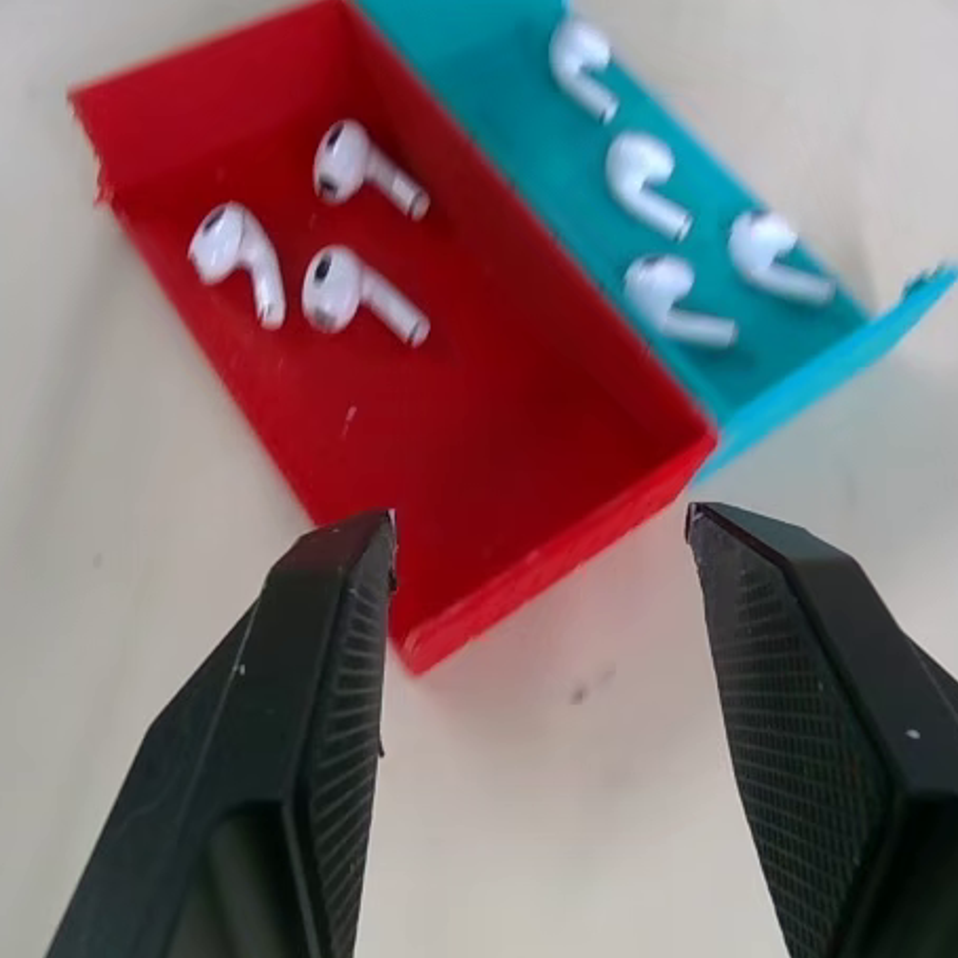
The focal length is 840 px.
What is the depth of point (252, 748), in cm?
6.0
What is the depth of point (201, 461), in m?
0.202
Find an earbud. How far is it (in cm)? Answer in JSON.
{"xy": [231, 241], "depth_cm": 20.3}
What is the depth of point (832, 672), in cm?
6.5
